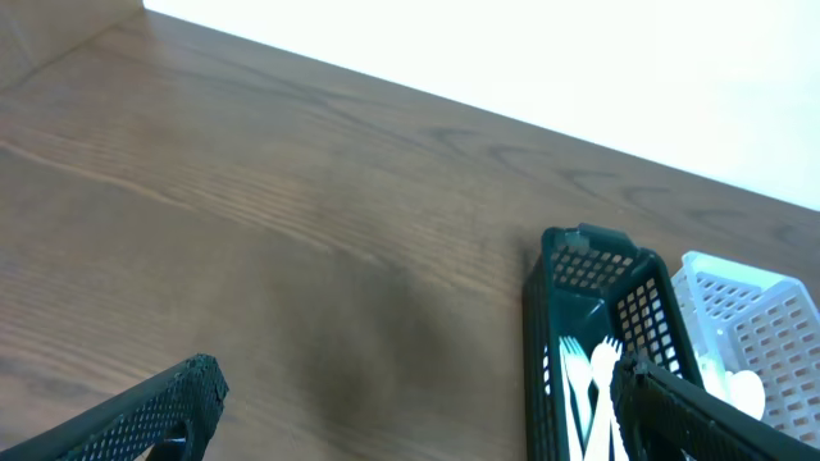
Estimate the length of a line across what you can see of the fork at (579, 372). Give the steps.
Actual span ≈ 8.0 cm
Endpoints: (572, 338), (590, 421)
Apparent span = √((590 − 572)² + (421 − 338)²) = 85 px
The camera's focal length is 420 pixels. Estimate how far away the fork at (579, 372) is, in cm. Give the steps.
Distance from the camera = focal length × actual span ÷ apparent span = 420 × 8.0 ÷ 85 = 39.5 cm
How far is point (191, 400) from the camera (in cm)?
8.5
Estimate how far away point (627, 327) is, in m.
0.43
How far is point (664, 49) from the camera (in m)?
0.54
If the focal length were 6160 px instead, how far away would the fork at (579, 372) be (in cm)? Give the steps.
Distance from the camera = focal length × actual span ÷ apparent span = 6160 × 8.0 ÷ 85 = 579.8 cm
